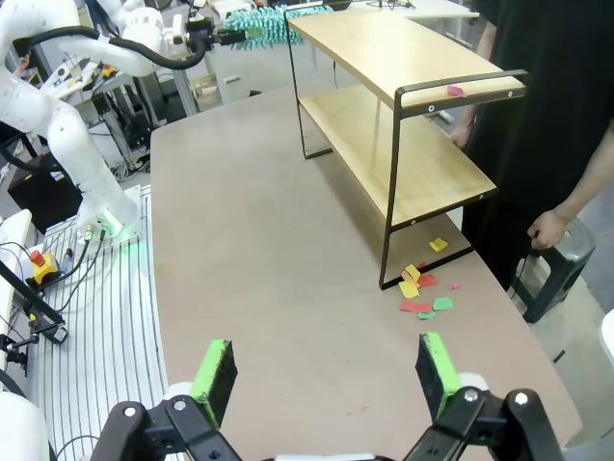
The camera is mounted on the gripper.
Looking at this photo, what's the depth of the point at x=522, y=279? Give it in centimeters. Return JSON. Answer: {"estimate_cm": 132.7}
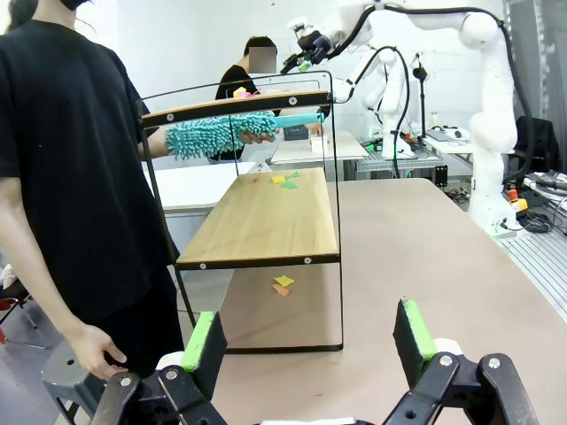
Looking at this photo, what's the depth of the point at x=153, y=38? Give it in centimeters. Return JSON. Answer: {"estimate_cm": 201.0}
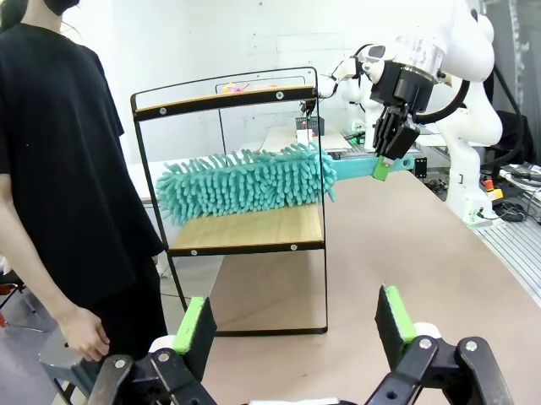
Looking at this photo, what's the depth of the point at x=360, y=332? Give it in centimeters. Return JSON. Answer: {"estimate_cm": 41.5}
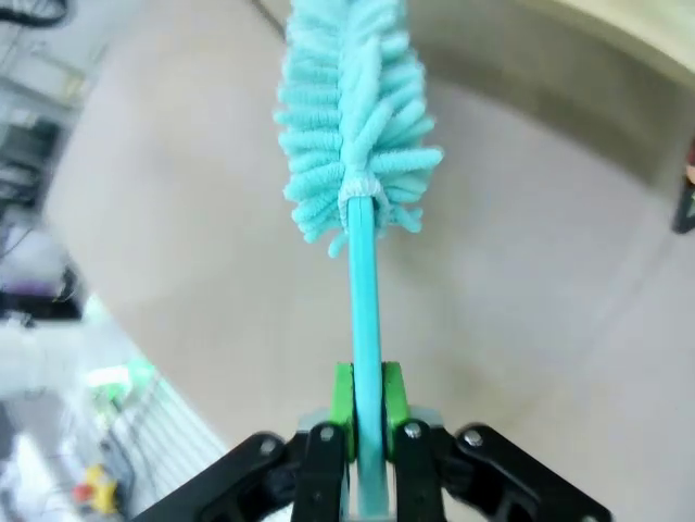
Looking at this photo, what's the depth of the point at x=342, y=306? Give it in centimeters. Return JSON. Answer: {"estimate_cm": 33.0}
